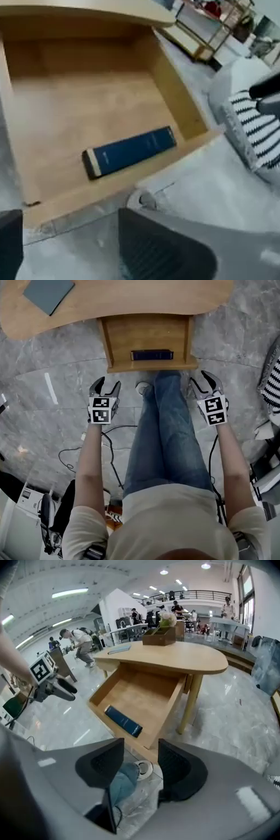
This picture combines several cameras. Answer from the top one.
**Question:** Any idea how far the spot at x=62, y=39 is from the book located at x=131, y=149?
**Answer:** 26.3 centimeters

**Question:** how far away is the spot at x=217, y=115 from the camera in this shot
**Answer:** 113.0 centimeters

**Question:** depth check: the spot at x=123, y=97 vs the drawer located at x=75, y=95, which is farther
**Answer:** The spot at x=123, y=97

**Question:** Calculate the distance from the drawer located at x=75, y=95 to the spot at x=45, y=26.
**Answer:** 15.3 centimeters

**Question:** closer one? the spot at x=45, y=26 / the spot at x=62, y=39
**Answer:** The spot at x=45, y=26

